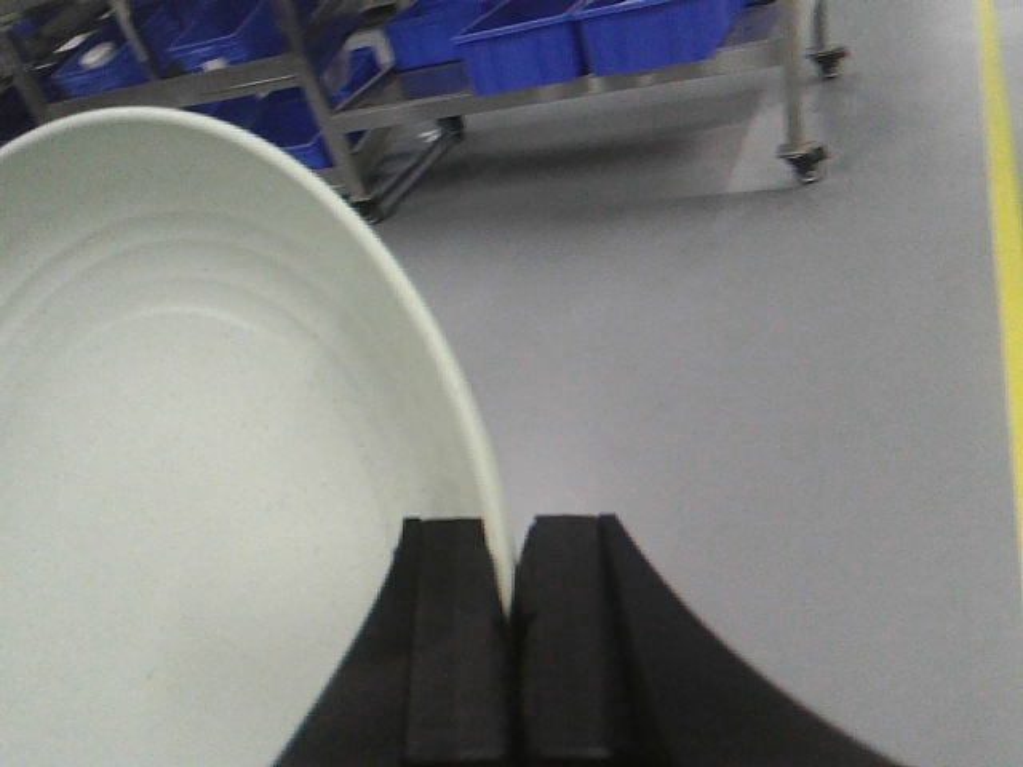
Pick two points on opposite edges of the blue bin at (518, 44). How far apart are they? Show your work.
True span ≈ 31.5 cm
Opposite edges: (463, 53), (576, 35)
Span in the image = √((576 - 463)² + (53 - 35)²) = 114 px
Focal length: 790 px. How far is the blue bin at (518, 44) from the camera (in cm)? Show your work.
Distance from the camera = focal length · true span / span in the image = 790 · 31.5 / 114 = 218.3 cm
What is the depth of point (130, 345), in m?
0.18
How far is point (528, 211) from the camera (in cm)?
240.1
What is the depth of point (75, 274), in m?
0.18
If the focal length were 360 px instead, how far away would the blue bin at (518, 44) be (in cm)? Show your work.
Distance from the camera = focal length · true span / span in the image = 360 · 31.5 / 114 = 99.5 cm
